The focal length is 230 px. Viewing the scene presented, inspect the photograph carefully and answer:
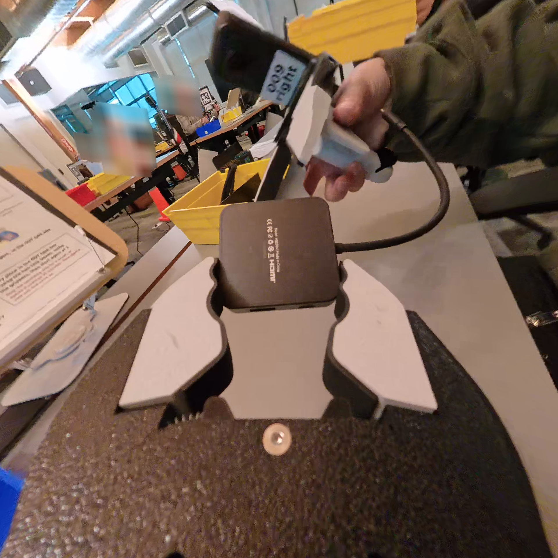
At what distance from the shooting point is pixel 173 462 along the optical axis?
0.046 metres

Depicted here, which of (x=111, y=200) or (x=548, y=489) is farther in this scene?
(x=111, y=200)

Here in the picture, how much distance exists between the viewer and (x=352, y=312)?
88mm

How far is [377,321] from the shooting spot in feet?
0.275

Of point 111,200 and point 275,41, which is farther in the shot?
point 111,200

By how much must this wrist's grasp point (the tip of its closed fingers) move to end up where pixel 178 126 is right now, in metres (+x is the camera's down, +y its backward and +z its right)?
(-2.225, -3.291, -1.468)

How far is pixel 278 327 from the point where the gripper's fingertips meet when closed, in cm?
17.9

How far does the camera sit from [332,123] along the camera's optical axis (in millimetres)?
159

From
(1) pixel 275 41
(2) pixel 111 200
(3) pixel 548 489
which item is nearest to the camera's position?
(3) pixel 548 489

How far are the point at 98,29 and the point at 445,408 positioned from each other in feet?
25.946

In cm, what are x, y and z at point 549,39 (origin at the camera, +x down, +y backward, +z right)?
(-21.6, -21.1, 24.4)

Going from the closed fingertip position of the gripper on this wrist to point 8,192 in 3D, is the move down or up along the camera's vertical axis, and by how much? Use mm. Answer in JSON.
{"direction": "up", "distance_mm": 126}

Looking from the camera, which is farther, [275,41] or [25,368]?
[25,368]

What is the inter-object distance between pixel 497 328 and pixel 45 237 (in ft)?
1.997

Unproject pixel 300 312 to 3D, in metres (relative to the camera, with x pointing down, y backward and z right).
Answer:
(0.044, -0.311, 0.028)

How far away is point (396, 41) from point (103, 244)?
2.810ft

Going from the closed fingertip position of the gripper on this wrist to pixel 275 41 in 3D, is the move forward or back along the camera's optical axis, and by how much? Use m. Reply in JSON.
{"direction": "forward", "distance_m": 0.058}

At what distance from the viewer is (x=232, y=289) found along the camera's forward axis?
11.6cm

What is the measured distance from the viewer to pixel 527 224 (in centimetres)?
102.3

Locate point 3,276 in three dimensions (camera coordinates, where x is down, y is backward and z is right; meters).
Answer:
(-0.003, -0.336, -0.396)

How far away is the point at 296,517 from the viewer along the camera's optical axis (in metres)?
0.039

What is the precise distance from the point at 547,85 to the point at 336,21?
1.956ft

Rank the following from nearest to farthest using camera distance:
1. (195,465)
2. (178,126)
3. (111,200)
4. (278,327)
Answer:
(195,465), (278,327), (111,200), (178,126)

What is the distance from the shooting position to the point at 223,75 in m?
0.215

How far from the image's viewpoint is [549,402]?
0.166 meters

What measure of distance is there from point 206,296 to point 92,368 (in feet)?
0.135

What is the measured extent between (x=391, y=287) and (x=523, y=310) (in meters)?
0.123
